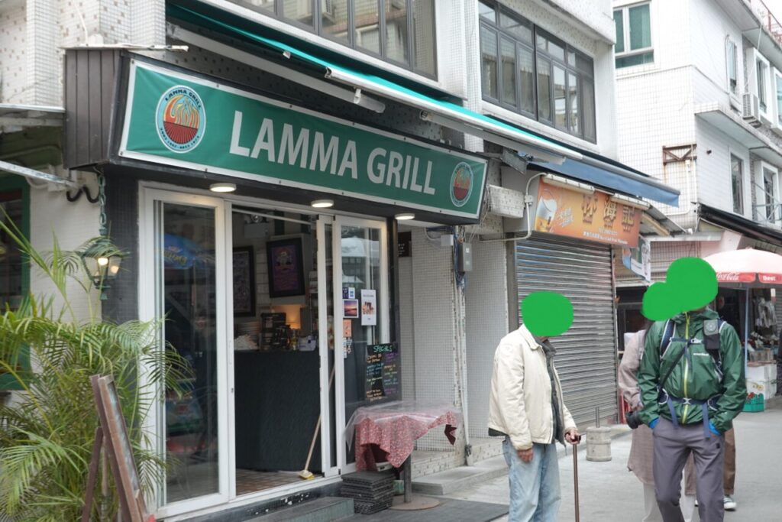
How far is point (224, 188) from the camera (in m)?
6.24
